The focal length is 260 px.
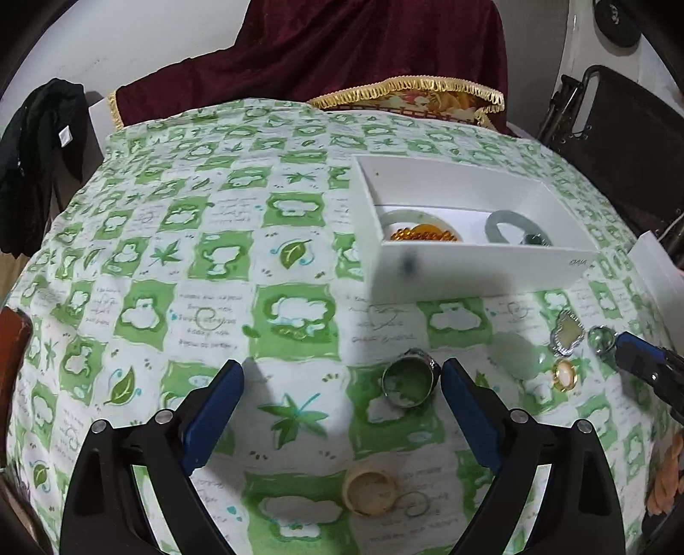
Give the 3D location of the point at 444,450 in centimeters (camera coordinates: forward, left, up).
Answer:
(9.7, -4.6, -7.3)

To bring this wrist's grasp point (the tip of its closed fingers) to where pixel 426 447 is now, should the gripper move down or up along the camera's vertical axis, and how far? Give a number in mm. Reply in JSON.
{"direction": "down", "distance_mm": 36}

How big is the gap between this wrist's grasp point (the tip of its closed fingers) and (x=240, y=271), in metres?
0.079

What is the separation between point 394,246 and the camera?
0.111 metres

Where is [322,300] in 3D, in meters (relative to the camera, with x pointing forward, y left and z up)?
(0.141, 0.011, -0.005)

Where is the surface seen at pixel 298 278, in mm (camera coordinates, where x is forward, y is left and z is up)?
(149, 25, 7)

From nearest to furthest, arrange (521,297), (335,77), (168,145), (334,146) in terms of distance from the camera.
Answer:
(521,297), (334,146), (168,145), (335,77)

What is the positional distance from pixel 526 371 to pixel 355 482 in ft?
0.367

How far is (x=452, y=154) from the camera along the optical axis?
0.279 metres

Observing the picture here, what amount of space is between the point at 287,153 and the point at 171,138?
0.838 feet

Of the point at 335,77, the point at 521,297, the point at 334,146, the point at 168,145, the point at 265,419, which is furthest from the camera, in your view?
the point at 335,77

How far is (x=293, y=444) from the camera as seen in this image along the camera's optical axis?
97 millimetres

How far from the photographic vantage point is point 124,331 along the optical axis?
117 mm

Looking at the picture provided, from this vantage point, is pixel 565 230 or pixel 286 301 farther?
pixel 565 230

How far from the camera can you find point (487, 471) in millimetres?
88

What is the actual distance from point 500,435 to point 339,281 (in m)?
0.114

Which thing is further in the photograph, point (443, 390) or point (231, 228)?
point (231, 228)

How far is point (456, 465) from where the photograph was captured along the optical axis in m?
0.092

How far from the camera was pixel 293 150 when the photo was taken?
257 millimetres

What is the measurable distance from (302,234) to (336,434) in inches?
4.89

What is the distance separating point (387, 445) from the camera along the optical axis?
0.099 metres

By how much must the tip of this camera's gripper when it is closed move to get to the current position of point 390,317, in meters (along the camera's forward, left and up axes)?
(0.008, -0.026, 0.020)

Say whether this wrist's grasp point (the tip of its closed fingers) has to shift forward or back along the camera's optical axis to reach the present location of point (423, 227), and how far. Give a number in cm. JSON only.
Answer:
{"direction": "forward", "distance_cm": 3.9}

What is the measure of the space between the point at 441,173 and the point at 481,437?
0.588 ft

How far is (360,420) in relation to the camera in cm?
10.6

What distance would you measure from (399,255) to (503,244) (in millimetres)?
58

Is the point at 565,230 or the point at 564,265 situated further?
the point at 565,230
